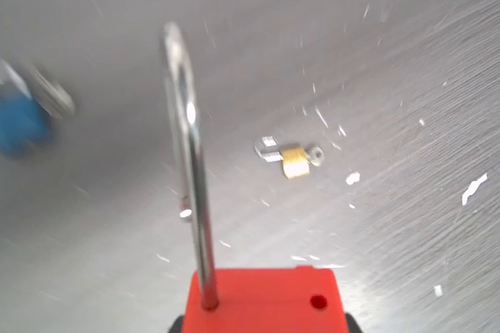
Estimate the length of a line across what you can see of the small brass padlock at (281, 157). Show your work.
Actual size ≈ 5.5 cm
Endpoints: (256, 153), (320, 165)
Apparent size = √((320 - 256)² + (165 - 153)²) = 65 px
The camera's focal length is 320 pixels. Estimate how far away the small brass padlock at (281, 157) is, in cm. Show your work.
Depth = focal length · actual size / apparent size = 320 · 5.5 / 65 = 27.1 cm
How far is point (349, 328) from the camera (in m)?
0.08
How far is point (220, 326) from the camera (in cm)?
7.7
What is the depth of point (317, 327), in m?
0.08
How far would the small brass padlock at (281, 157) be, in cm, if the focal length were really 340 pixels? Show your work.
Depth = focal length · actual size / apparent size = 340 · 5.5 / 65 = 28.8 cm
